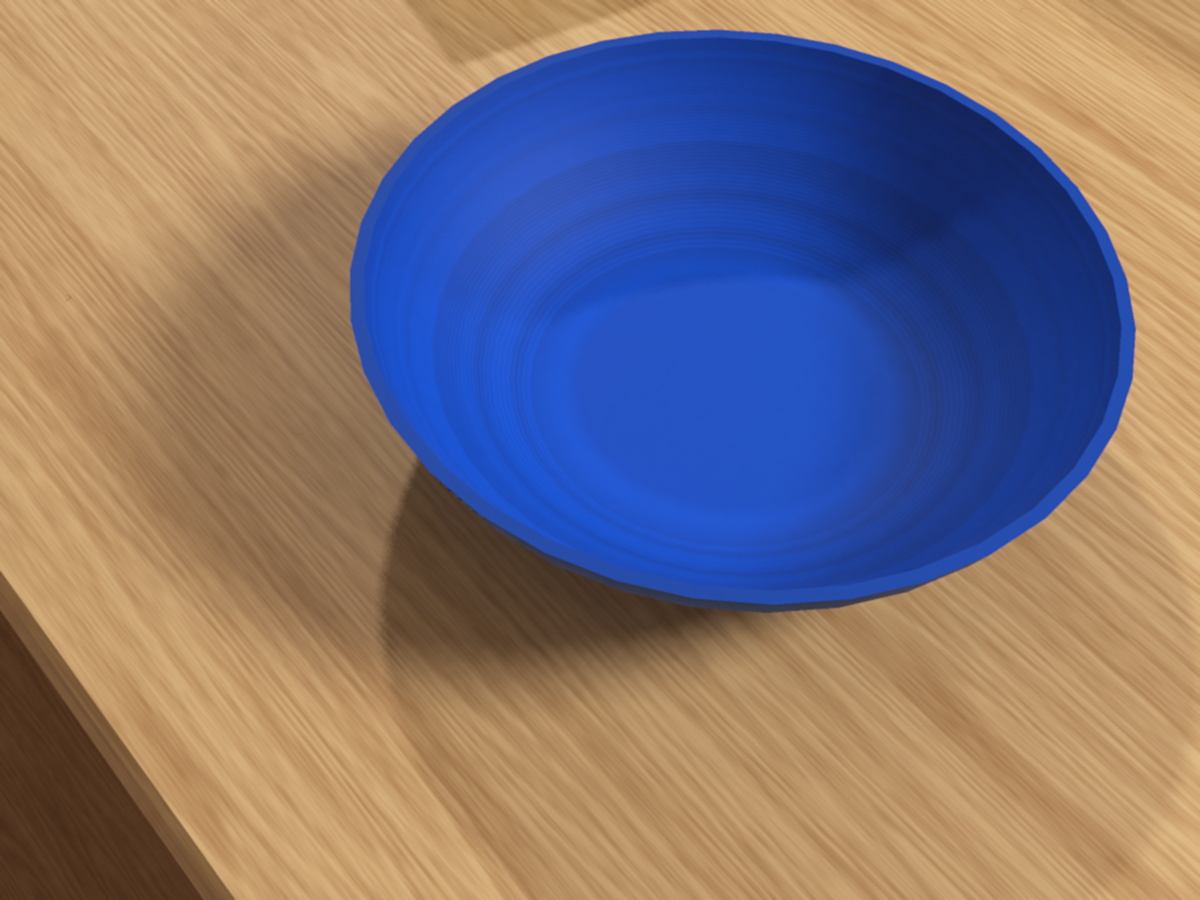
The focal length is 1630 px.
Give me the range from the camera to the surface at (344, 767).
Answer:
Roughly 12.6 inches
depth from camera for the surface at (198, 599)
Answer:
Roughly 13.5 inches
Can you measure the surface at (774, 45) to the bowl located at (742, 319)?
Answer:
Roughly 2.7 inches
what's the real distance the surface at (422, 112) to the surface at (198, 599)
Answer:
Roughly 6.3 inches
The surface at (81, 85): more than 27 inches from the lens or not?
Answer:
No
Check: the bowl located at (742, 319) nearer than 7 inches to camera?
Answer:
No
